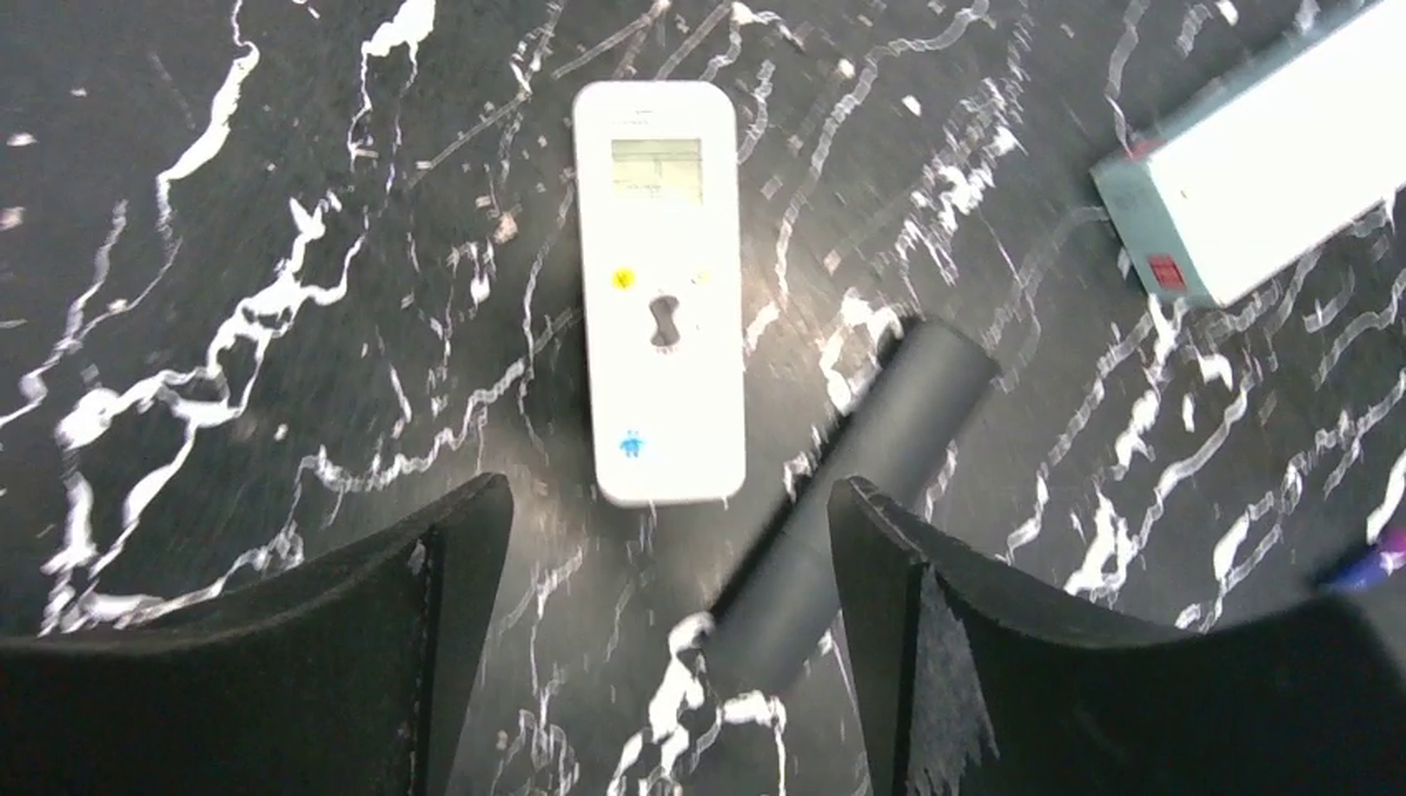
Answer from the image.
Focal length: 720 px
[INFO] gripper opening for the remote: 50 mm
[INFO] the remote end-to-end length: 132 mm
